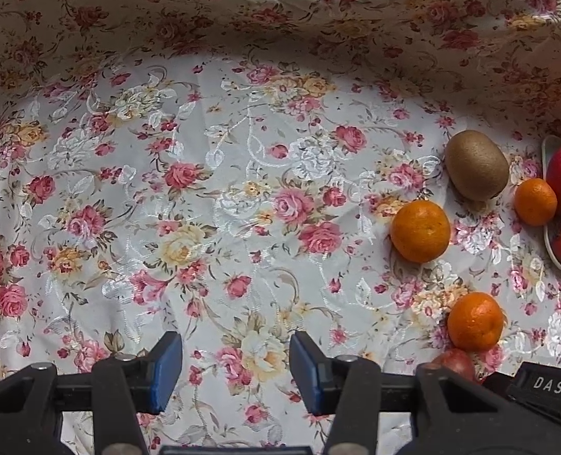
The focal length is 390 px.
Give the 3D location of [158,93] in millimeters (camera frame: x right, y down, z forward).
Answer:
(-100, -114, 297)

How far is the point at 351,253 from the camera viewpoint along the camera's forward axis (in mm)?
268

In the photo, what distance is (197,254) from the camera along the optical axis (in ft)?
0.834

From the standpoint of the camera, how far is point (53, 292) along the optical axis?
0.758 ft

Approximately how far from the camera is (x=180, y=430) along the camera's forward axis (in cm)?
21.4

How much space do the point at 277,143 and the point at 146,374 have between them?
224 millimetres

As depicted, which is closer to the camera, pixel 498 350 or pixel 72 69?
pixel 498 350

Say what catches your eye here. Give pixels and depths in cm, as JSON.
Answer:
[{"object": "fruit", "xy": [421, 231], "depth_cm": 24.5}]

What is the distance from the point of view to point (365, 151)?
0.297 metres

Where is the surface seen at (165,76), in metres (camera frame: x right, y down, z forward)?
(-0.095, -0.132, 0.303)

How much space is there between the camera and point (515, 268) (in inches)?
11.09

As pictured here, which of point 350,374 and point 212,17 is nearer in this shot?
point 350,374

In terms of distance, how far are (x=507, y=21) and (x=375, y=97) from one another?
144 millimetres

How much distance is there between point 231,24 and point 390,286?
0.259 metres

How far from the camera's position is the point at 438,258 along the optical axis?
275mm

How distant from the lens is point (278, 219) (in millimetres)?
270

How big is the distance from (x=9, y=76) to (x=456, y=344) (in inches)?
18.23
